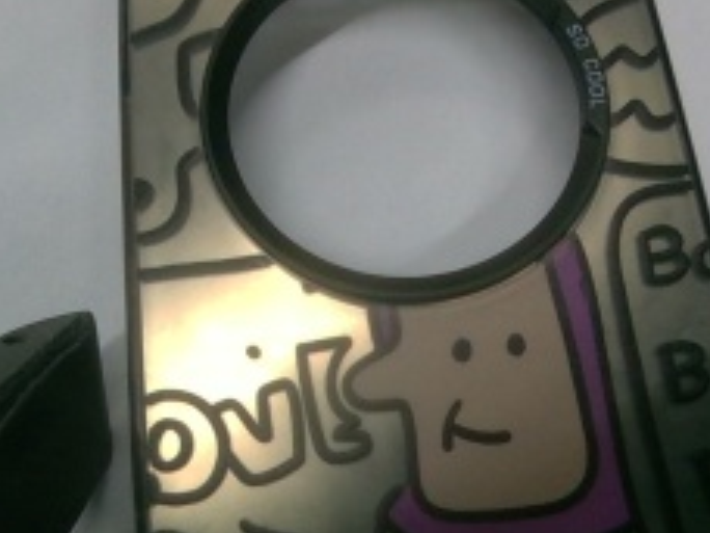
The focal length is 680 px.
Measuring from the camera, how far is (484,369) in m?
0.09

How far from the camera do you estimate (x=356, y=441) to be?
84 millimetres

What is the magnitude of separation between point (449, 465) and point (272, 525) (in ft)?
0.08

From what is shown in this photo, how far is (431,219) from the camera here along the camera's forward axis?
103mm

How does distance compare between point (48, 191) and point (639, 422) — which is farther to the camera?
point (48, 191)

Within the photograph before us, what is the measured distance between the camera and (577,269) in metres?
0.09

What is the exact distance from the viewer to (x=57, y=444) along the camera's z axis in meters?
0.07

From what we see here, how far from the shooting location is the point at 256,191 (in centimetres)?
10.5

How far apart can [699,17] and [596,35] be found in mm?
26

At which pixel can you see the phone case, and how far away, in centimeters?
(431,344), 8.7 centimeters

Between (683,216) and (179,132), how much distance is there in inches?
2.78

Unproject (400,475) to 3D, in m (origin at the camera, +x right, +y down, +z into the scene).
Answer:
(0.006, 0.026, 0.083)

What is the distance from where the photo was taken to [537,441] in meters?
0.08

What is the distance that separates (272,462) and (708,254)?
0.209 feet

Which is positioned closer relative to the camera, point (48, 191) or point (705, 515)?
point (705, 515)

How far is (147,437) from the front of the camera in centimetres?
8.4

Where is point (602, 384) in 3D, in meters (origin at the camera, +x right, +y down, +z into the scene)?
(0.032, 0.015, 0.085)
